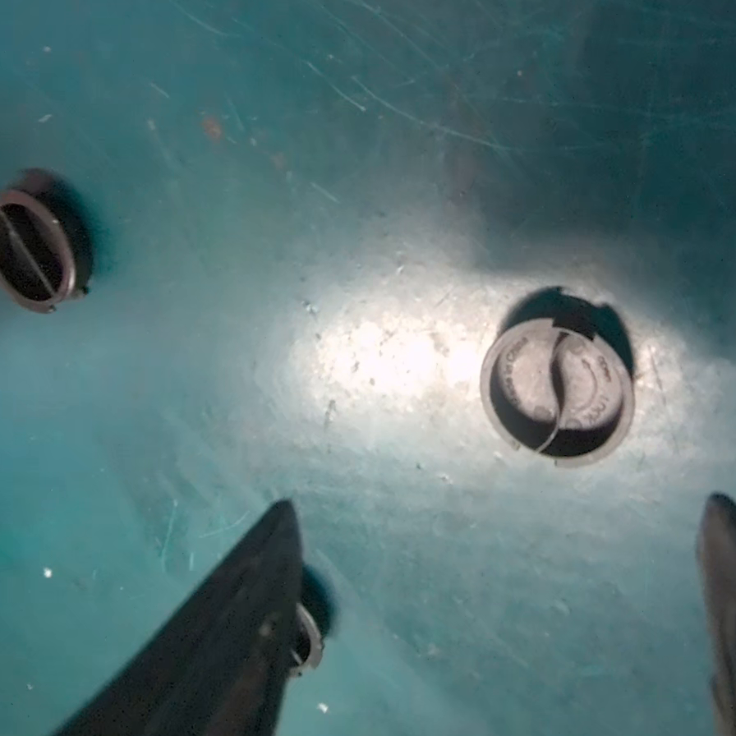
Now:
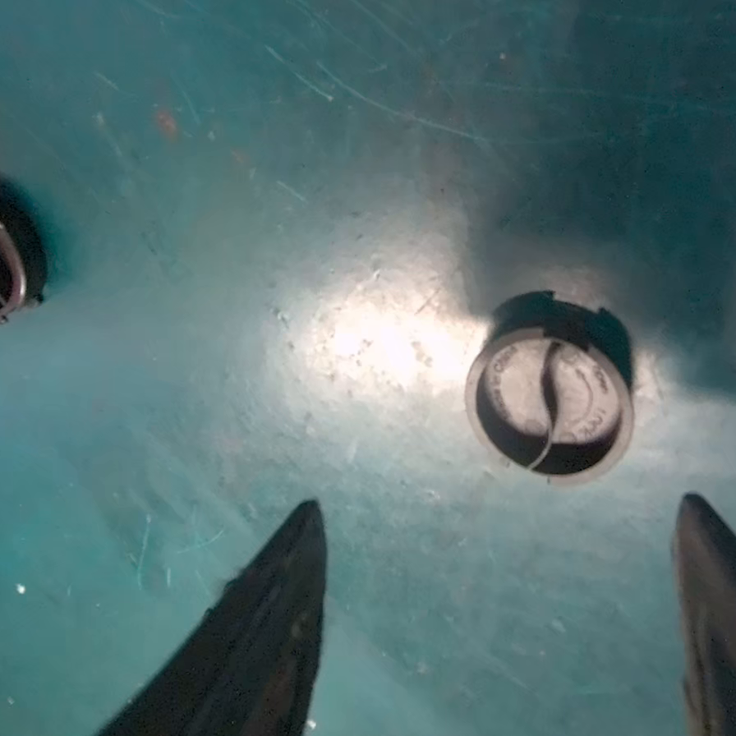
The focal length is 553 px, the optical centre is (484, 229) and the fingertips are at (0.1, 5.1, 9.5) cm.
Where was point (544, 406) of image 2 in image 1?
[552, 393]
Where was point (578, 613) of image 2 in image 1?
[581, 594]
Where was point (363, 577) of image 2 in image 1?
[378, 561]
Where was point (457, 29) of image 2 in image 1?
[480, 48]
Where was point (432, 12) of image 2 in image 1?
[457, 33]
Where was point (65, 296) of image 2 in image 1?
[109, 289]
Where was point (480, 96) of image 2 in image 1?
[499, 108]
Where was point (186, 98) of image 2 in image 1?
[231, 107]
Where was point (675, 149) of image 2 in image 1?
[674, 158]
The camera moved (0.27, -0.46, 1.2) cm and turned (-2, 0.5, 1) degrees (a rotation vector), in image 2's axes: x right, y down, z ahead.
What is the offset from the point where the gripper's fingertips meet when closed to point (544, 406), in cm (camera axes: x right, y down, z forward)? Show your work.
Same point in image 1: (552, 393)
Lens distortion: small
With the camera's turn undone = (552, 393) rotated by (2, -0.5, -1) degrees = (549, 371)
Parallax in y = 371 − 406 = -35 px
Pixels from centre = 371 − 229 = 142 px
Depth = (focal length × move down − pixels from centre × move ahead) / parallax = (553 × (-0.46) − 142 × 1.2) / (-35) = (-254.38 − 170.4) / (-35) = -424.78 / (-35) = 12.1 cm
Right of the camera ≈ 1.3 cm
Down from the camera ≈ 3.6 cm
From the fingertips = (right, down, depth) − fingertips = (1.3, 3.6, 12.1) − (0.1, 5.1, 9.5) = (1.2, -1.5, 2.6) cm
Would closing now pinch that exact spot? no
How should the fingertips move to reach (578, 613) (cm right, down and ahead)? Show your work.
Same point in image 1: (581, 594)
Lens distortion: small
With the camera's turn undone = (581, 594) rotated by (2, -0.5, -1) degrees = (580, 565)
Parallax in y = 565 − 613 = -48 px
Pixels from centre = 565 − 229 = 336 px
Depth = (focal length × move down − pixels from centre × move ahead) / parallax = (553 × (-0.46) − 336 × 1.2) / (-48) = (-254.38 − 403.2) / (-48) = -657.58 / (-48) = 13.7 cm
Right of the camera ≈ 2.3 cm
Down from the camera ≈ 8.9 cm
From the fingertips = (right, down, depth) − fingertips = (2.3, 8.9, 13.7) − (0.1, 5.1, 9.5) = (2.2, 3.8, 4.2) cm
Would closing now pinch that exact spot? no
